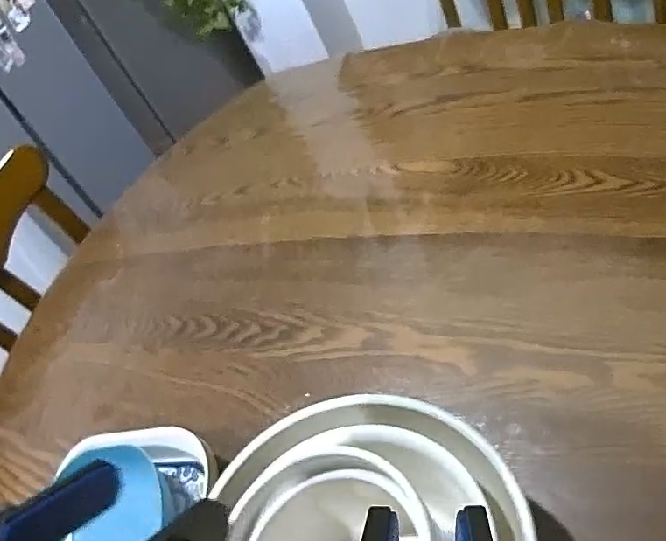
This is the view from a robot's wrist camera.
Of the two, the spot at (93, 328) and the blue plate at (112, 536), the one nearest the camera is the blue plate at (112, 536).
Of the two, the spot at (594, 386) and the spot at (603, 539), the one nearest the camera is the spot at (603, 539).
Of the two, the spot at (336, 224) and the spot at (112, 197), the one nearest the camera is the spot at (336, 224).
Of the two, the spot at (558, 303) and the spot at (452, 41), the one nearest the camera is the spot at (558, 303).
